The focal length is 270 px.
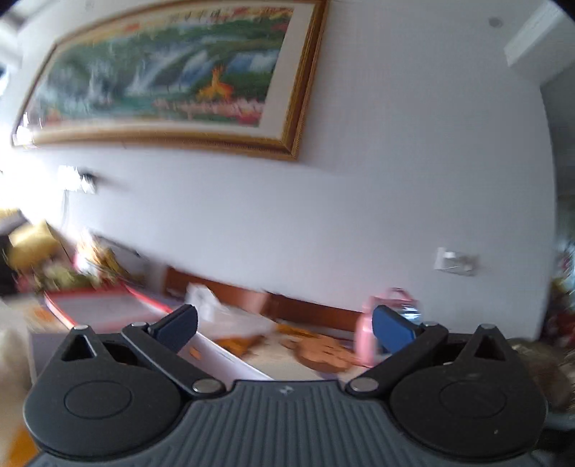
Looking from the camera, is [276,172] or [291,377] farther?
[276,172]

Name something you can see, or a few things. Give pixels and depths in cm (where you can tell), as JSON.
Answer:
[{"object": "wooden rail", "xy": [309, 309], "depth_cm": 90.3}, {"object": "pink toy screen", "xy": [367, 331]}, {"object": "white box", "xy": [230, 359], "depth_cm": 38.2}, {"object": "crumpled clear shopping bag", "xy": [216, 309]}, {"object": "patterned mat", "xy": [288, 359], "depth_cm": 61.8}]

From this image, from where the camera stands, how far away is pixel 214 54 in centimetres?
96.5

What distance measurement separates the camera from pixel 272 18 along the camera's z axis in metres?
0.943

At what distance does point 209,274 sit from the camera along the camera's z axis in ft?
3.166

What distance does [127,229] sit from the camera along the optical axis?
99.6cm

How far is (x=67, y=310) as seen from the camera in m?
0.484

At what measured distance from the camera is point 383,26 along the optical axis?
89.9 cm

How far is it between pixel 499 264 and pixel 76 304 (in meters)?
1.511

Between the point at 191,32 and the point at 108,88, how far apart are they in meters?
0.526

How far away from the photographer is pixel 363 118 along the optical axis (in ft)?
3.032

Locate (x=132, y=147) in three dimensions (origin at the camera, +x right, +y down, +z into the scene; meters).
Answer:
(-0.685, -0.430, 1.003)

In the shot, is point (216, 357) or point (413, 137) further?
point (413, 137)

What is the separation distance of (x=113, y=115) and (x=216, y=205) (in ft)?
2.506

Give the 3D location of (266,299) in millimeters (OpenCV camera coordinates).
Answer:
(-64, 183, 877)

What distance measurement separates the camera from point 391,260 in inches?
36.07

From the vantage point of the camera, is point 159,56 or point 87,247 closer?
point 87,247

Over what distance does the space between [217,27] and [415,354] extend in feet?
4.820
